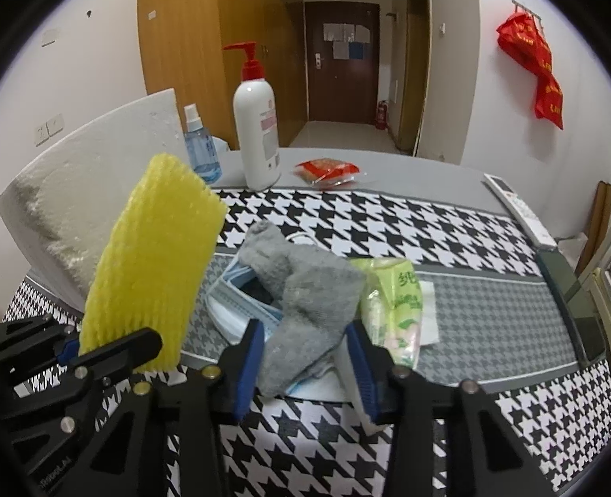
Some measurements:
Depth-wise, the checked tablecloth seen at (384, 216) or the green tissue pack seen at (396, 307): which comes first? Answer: the green tissue pack
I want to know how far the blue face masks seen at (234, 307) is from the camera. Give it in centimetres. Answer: approximately 14.7 cm
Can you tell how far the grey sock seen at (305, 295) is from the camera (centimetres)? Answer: approximately 12.6 cm
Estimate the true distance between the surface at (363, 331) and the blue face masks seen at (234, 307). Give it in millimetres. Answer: approximately 84 mm
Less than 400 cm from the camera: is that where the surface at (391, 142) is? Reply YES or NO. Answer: YES
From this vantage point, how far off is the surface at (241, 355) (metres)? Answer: approximately 0.085 m
